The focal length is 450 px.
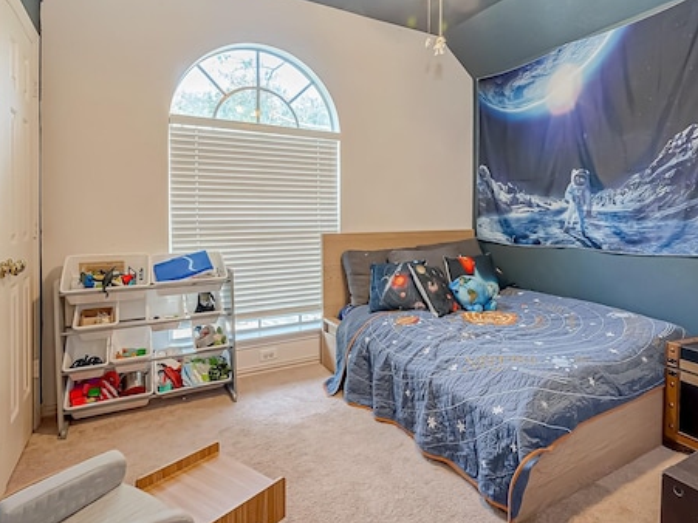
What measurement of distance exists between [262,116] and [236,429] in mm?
2174

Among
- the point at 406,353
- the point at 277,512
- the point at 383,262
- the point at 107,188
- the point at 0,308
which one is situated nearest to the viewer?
the point at 277,512

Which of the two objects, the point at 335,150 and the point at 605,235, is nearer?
the point at 605,235

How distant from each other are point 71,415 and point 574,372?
8.87ft

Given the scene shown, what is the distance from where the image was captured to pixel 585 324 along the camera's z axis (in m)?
2.63

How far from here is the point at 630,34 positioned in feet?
8.87

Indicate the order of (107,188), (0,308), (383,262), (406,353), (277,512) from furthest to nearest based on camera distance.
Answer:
1. (383,262)
2. (107,188)
3. (406,353)
4. (0,308)
5. (277,512)

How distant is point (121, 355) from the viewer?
2837 mm

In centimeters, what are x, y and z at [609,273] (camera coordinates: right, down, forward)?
(192, 9, 309)

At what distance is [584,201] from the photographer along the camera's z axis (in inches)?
125

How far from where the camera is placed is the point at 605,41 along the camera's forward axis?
9.41ft

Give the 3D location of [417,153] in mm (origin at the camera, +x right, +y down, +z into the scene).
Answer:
(626, -973, 3936)

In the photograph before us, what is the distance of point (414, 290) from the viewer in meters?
3.13

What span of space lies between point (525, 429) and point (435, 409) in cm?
54

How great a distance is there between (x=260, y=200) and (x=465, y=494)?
2.37 m

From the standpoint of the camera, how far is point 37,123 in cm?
275

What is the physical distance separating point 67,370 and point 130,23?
2.12 metres

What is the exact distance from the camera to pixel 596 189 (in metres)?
3.06

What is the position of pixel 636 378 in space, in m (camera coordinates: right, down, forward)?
(1.43, 0.58, 2.10)

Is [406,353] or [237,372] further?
[237,372]

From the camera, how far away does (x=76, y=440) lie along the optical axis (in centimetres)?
263

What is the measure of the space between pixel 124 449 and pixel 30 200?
4.59 feet
